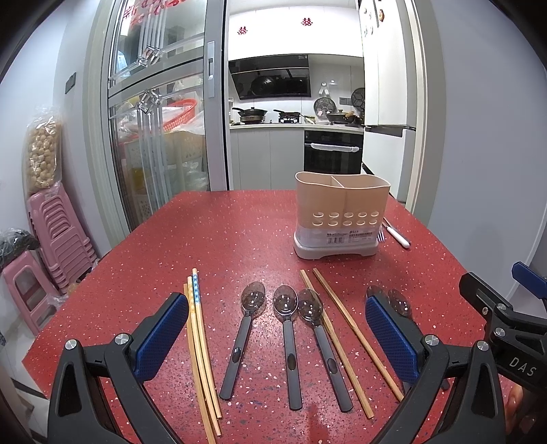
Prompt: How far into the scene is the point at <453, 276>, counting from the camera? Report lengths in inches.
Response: 10.9 inches

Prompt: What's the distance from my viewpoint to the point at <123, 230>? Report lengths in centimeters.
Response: 96.4 centimeters

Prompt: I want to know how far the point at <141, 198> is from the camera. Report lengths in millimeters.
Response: 879 millimeters

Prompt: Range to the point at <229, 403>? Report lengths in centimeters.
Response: 14.8 centimeters

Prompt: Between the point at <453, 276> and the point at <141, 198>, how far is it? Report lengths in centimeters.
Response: 118.3 centimeters

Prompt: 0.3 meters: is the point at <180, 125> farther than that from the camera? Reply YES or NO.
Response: YES

